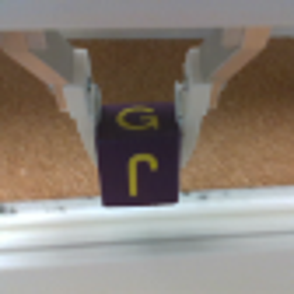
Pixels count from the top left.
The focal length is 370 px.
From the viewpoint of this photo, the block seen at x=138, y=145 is 15.4 cm away.
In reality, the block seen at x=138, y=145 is 3.3 cm wide.
